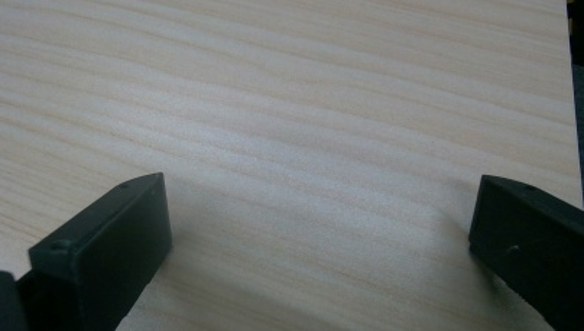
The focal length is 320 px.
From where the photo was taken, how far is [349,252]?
0.097 metres

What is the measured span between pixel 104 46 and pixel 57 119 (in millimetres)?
39

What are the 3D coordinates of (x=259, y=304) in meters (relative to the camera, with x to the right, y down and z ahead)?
(-0.009, 0.040, 0.090)

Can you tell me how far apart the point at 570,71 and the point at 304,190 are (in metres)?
0.122

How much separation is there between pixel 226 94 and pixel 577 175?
129mm

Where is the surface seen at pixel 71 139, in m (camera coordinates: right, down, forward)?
(-0.081, -0.010, 0.114)

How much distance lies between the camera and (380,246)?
9.7 centimetres

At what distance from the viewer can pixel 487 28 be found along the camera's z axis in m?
0.140

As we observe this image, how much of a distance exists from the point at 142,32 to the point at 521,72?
0.163 m

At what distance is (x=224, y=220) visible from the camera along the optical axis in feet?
0.331

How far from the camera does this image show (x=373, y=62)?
131mm

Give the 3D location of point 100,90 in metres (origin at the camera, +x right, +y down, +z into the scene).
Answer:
(-0.077, -0.030, 0.124)

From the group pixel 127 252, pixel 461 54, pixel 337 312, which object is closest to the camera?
pixel 127 252

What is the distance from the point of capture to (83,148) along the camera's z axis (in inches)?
4.43

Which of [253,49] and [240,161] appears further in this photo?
[253,49]

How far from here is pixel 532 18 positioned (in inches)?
5.63

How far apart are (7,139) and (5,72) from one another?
0.035m

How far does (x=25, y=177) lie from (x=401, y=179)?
130 millimetres

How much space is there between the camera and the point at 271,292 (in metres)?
0.092

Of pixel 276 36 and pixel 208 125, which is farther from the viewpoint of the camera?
pixel 276 36

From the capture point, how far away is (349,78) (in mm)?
127

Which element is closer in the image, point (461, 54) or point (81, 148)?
point (81, 148)

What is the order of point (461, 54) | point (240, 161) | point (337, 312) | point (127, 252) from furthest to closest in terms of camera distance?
point (461, 54)
point (240, 161)
point (337, 312)
point (127, 252)
